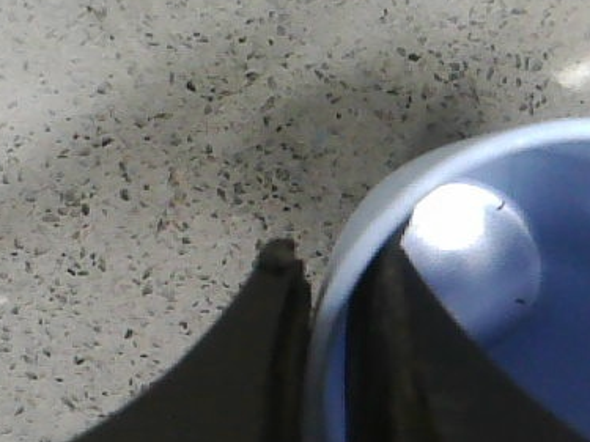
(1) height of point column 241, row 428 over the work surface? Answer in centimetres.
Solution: ~13.6 cm
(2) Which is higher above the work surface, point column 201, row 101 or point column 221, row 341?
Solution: point column 221, row 341
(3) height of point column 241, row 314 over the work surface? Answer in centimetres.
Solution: ~11.0 cm
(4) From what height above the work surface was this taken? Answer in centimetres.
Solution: ~20.8 cm
